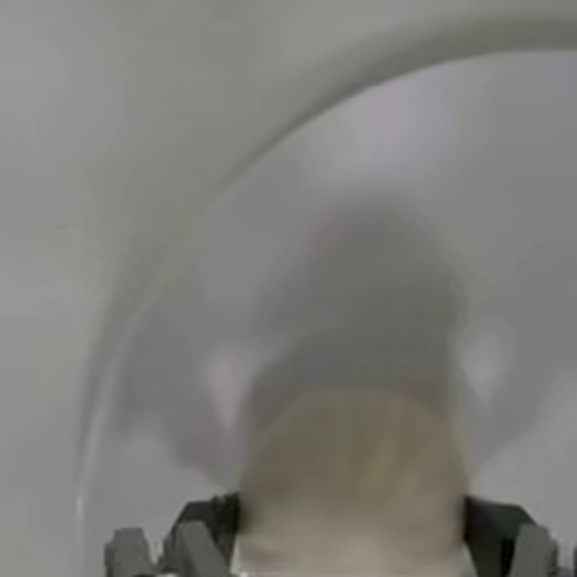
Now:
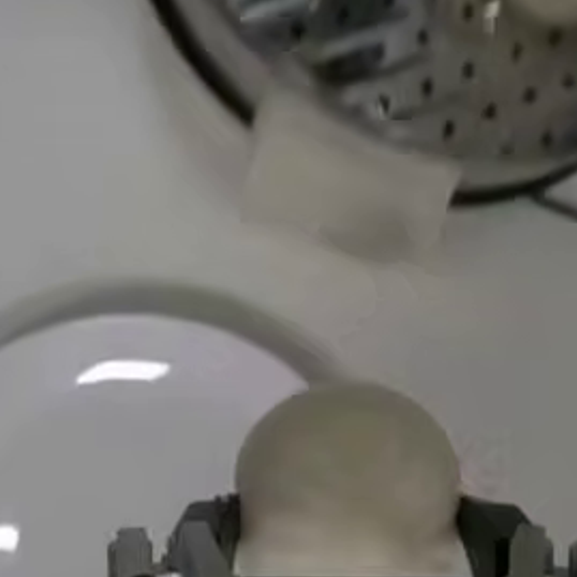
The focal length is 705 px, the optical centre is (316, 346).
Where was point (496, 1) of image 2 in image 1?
out of view
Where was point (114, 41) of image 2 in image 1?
out of view
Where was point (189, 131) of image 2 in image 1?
out of view
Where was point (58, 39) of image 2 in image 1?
out of view
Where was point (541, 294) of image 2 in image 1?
out of view
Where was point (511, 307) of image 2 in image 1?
out of view
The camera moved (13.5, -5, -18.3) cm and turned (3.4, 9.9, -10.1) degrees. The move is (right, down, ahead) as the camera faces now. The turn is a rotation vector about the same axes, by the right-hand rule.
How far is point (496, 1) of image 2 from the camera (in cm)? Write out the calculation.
Same point in image 1: out of view, so can't triangulate
Depth: about 35.5 cm
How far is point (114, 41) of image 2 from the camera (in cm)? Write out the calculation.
Same point in image 1: out of view, so can't triangulate
Depth: about 45.1 cm
